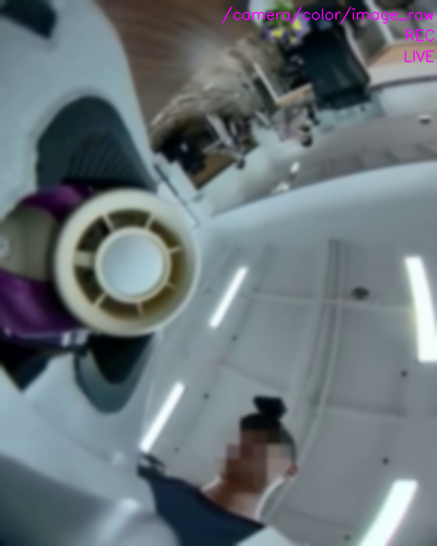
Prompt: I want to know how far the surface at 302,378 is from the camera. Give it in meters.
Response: 1.8 m.

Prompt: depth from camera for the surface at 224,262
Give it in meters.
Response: 4.2 m.

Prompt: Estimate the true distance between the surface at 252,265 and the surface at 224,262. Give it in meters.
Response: 0.9 m.

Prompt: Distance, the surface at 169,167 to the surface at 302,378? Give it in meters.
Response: 4.8 m.

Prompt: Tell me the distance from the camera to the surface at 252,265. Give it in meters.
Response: 3.6 m.

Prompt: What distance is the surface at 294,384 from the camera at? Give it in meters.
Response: 1.8 m.

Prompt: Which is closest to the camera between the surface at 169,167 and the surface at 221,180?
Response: The surface at 169,167.

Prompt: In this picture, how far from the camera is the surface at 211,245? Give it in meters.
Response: 4.4 m.

